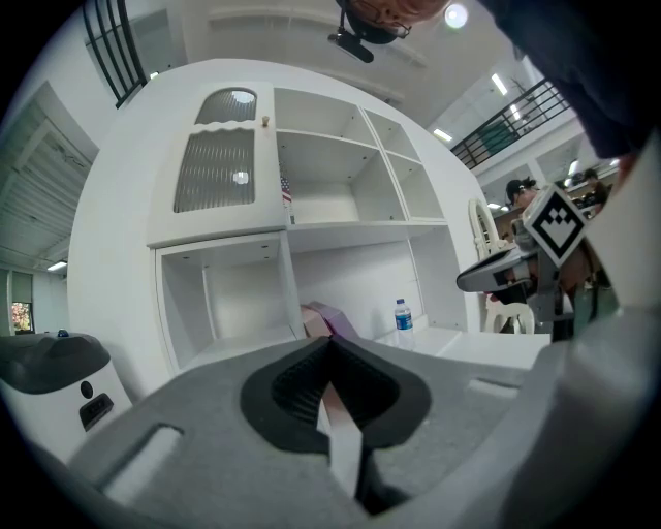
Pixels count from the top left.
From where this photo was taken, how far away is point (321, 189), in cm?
65.9 cm
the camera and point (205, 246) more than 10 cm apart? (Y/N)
Y
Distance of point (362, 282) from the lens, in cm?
68.8 cm
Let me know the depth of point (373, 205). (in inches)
24.6 in
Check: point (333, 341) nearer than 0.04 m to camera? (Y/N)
N
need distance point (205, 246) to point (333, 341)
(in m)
0.310 m
